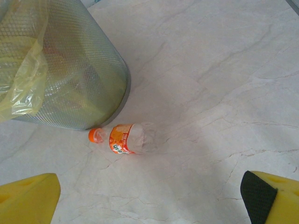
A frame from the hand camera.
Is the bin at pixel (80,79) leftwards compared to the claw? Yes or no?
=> Yes.
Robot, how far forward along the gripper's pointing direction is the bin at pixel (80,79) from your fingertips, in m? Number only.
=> 0.195
